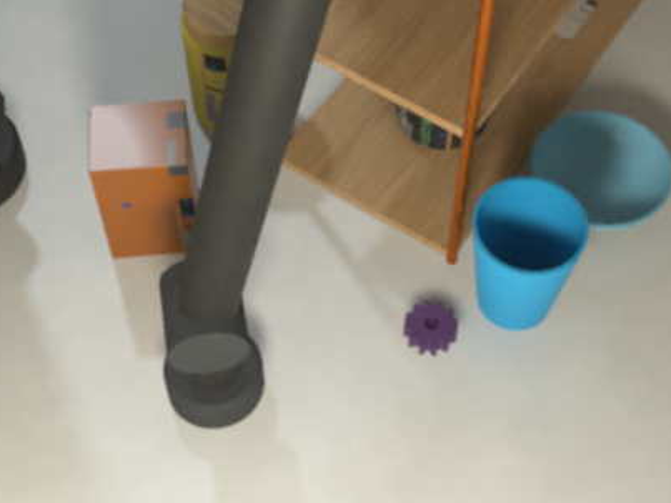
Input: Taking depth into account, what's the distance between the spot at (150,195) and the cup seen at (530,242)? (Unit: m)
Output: Estimated: 0.29m.
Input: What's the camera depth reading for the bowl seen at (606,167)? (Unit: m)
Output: Roughly 1.06m.
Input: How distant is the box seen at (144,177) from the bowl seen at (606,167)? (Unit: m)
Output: Somewhere around 0.39m.
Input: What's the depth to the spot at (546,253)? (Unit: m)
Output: Around 0.98m.
